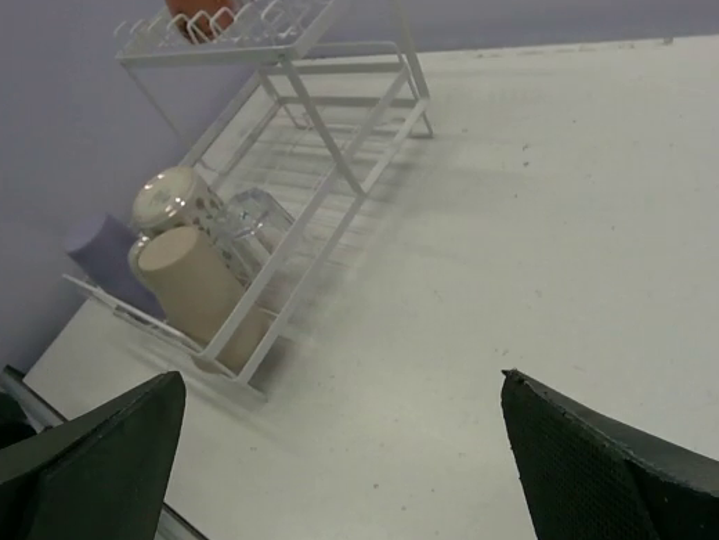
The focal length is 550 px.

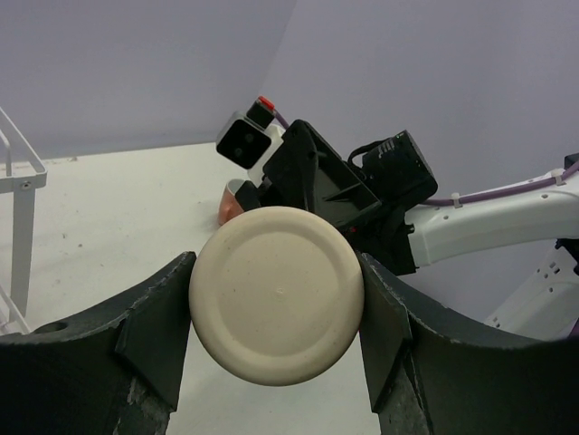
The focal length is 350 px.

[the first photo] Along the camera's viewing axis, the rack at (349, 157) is five hundred sixty-two millimetres out.
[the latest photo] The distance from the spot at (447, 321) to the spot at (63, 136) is seven hundred sixty-eight millimetres.
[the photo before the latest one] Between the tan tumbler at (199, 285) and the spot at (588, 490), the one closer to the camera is the spot at (588, 490).
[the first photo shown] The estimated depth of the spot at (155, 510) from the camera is one hundred twenty-two millimetres.
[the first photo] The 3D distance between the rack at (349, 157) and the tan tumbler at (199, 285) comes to two hundred two millimetres.
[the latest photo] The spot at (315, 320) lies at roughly one hundred fifteen millimetres from the camera.
